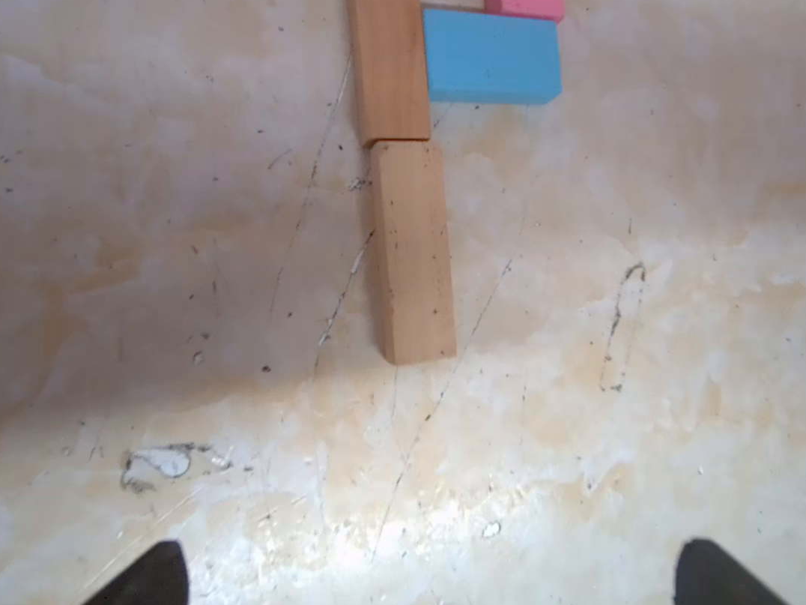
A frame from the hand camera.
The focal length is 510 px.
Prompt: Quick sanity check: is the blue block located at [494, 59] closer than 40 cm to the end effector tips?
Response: yep

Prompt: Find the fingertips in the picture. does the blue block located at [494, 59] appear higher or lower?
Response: higher

